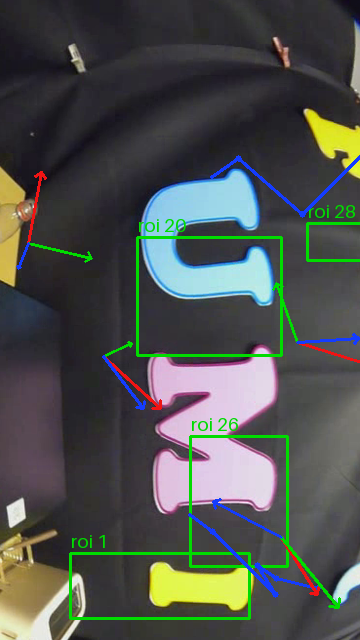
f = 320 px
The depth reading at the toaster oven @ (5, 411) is 313 mm.
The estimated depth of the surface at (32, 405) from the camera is 379 mm.
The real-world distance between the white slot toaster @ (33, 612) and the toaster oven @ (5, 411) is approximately 371 mm.
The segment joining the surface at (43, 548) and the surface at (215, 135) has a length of 1204 mm.
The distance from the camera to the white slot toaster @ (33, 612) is 302 mm.
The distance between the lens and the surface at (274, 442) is 637 mm.
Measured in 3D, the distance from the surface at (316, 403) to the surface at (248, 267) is 341 mm.
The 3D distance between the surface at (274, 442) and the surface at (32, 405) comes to 559 mm.
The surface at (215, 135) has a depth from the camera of 730 mm.
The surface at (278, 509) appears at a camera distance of 612 mm.
